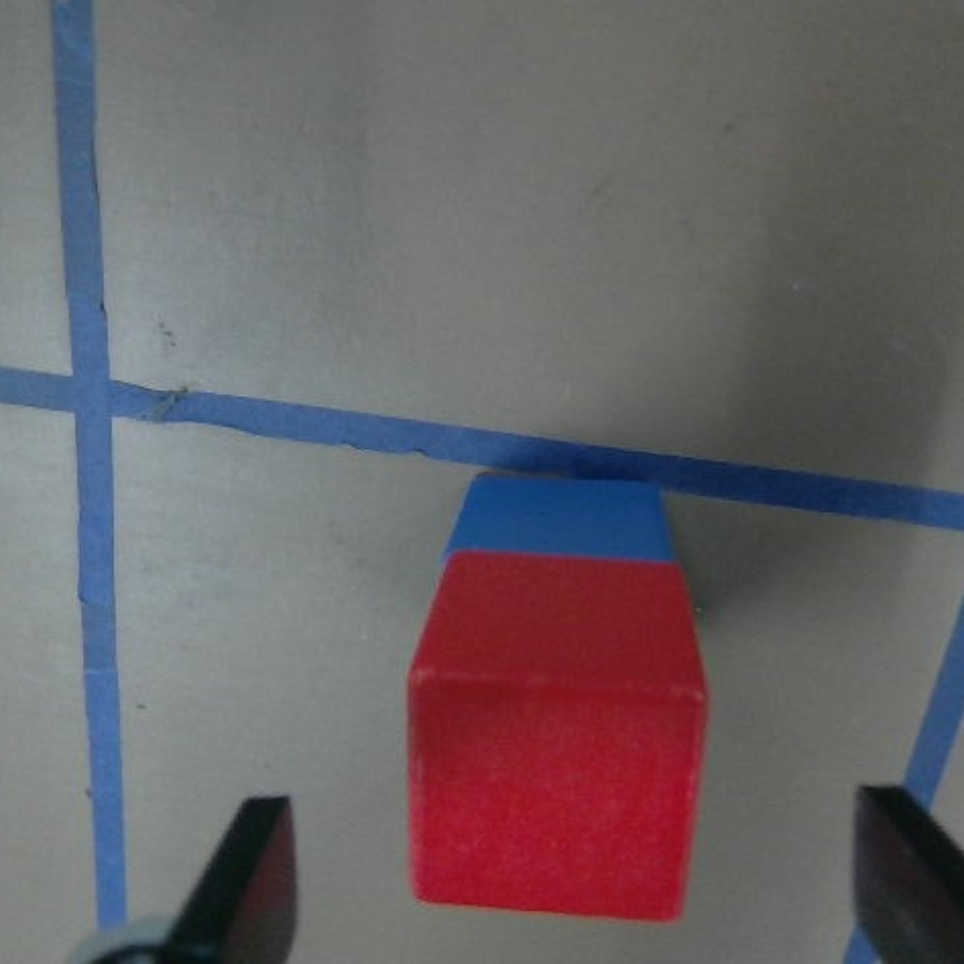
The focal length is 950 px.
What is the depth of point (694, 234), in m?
0.219
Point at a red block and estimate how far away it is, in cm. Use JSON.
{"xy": [556, 678], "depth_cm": 15.4}
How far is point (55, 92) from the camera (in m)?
0.221
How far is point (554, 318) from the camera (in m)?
0.229
